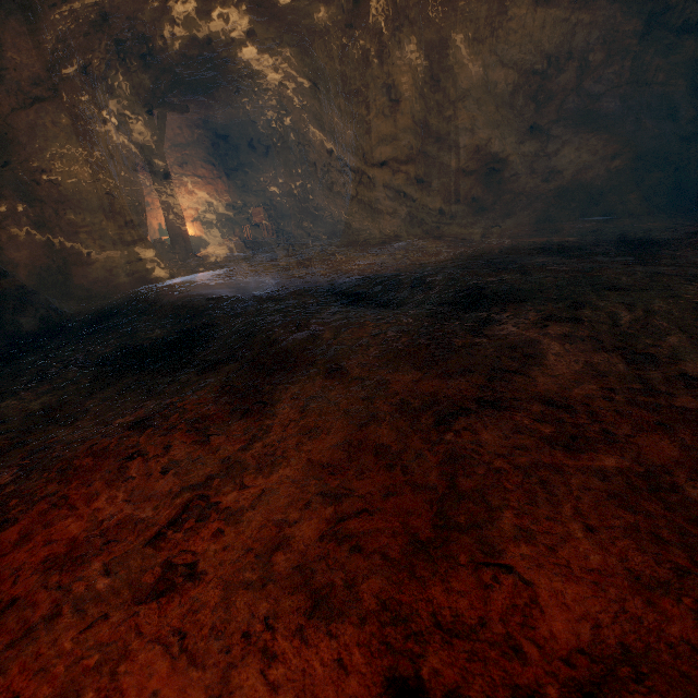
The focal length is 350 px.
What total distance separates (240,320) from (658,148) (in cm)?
1048

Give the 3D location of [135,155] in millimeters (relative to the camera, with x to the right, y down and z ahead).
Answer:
(-5699, -5174, 9328)

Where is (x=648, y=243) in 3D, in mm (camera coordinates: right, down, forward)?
(3984, -1401, 4645)

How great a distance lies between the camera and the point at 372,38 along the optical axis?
662 centimetres

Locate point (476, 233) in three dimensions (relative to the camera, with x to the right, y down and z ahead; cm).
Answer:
(276, -250, 759)

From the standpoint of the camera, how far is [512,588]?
86 centimetres

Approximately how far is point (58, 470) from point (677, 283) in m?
3.87

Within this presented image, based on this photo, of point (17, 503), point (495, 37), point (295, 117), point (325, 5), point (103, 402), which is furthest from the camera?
point (295, 117)

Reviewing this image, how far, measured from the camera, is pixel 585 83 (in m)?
8.09

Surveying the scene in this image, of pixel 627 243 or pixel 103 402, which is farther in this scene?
pixel 627 243

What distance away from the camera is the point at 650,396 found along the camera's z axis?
150 centimetres

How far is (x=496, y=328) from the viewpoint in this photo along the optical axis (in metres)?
2.22

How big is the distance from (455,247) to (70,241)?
662 cm

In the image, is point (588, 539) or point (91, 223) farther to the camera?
point (91, 223)

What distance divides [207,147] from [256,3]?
880 cm

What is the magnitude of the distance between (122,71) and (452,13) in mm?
7095

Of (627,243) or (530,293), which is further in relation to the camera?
(627,243)

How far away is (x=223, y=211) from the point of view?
49.6ft

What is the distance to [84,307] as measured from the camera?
561cm

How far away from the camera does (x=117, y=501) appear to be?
1298mm

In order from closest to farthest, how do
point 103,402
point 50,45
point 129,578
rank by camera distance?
point 129,578 → point 103,402 → point 50,45

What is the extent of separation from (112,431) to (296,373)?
3.21 ft

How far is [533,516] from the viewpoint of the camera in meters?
1.02
